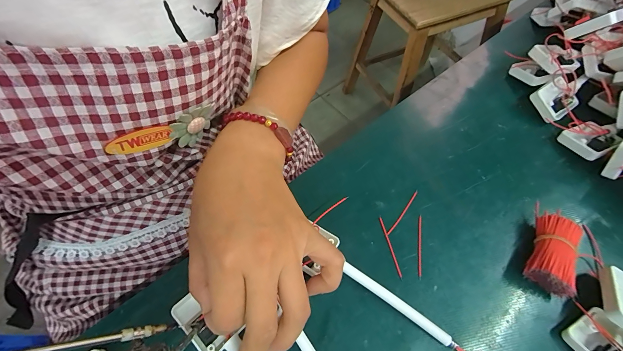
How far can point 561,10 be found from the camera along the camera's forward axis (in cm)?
32.7

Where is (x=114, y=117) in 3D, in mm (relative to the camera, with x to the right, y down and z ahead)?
(-120, -35, 167)

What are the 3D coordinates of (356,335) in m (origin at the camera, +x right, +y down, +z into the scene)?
(0.035, 0.122, 0.209)

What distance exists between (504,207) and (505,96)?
0.157 m

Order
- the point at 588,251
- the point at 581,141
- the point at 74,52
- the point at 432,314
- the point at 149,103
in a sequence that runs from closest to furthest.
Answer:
the point at 74,52 < the point at 149,103 < the point at 432,314 < the point at 588,251 < the point at 581,141

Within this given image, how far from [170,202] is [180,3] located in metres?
0.188

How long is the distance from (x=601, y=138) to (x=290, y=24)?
0.331m

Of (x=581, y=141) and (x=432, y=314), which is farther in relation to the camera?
(x=581, y=141)

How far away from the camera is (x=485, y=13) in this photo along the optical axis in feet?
2.682

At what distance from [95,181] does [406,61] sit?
888mm

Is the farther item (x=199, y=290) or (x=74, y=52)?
(x=199, y=290)

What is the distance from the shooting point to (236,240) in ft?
0.508

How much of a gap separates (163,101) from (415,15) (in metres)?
0.829

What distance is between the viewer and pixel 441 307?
0.217m

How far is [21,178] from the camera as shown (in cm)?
18.1

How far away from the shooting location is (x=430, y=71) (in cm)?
132.5

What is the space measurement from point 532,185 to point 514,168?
22 mm

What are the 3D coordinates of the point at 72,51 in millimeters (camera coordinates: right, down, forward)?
(-120, -62, 138)

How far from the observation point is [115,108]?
0.164 metres

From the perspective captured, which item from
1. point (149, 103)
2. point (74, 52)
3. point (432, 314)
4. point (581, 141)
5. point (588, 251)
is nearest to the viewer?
point (74, 52)

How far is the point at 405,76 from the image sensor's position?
88.1 cm

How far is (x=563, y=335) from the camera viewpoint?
204mm

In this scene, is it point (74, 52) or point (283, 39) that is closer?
point (74, 52)
